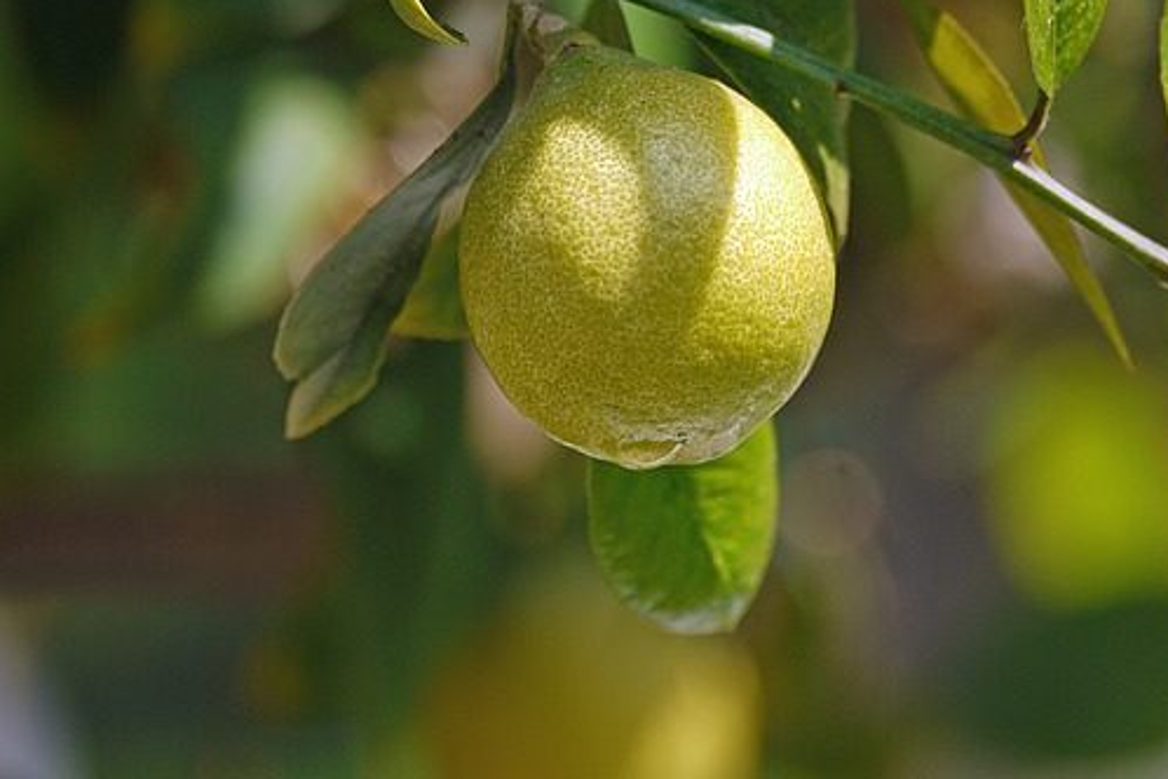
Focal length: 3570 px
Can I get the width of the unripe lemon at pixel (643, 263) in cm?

The unripe lemon at pixel (643, 263) is approximately 5.3 centimetres in width.

